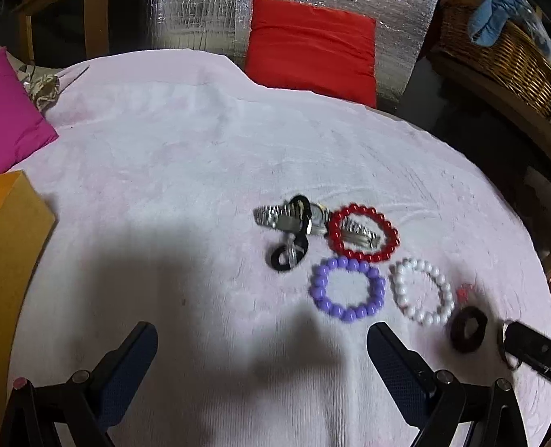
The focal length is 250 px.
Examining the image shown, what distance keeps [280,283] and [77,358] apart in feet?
0.497

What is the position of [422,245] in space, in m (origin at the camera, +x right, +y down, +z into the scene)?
(0.147, 0.018, 0.215)

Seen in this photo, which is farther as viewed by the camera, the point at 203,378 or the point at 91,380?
the point at 203,378

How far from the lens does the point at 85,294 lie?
0.134 metres

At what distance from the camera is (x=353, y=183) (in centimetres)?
26.1

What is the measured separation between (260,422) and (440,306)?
0.172m

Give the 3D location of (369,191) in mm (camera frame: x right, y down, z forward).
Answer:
(101, -36, 254)

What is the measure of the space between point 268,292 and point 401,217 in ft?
0.537

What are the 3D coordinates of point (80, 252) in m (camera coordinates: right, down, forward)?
(-0.157, 0.018, 0.154)

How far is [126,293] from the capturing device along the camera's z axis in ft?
0.471

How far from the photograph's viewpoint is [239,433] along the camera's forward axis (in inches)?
3.90

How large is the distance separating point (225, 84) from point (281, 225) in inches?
13.18

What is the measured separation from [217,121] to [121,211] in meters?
0.196

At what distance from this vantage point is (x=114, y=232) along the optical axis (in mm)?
173

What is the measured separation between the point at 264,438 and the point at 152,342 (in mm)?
83

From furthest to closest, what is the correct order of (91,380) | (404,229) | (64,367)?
(404,229), (64,367), (91,380)

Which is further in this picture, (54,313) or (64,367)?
(54,313)

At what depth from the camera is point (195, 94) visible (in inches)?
14.61

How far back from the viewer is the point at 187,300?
0.493 ft

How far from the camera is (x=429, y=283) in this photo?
187 millimetres

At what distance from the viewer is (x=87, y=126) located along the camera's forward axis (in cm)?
32.1

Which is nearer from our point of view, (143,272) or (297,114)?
(143,272)

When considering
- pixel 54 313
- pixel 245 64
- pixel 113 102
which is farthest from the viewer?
pixel 245 64
